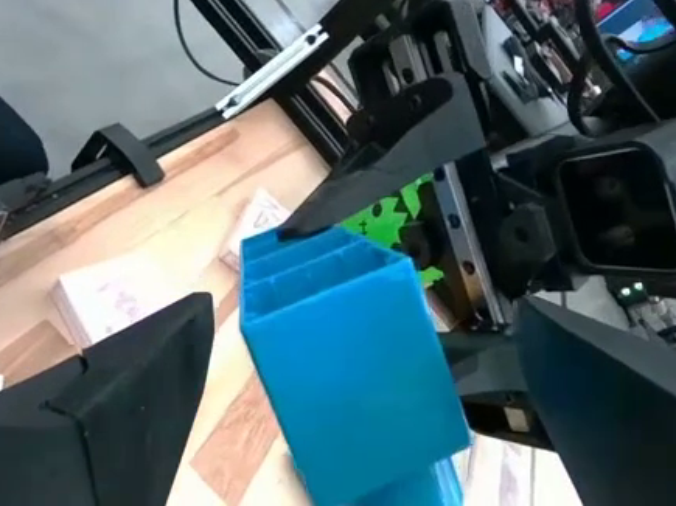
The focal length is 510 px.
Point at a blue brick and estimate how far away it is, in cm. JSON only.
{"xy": [338, 320], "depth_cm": 8.8}
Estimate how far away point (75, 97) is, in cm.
156.3
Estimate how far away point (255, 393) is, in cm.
39.9
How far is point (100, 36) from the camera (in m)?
1.782
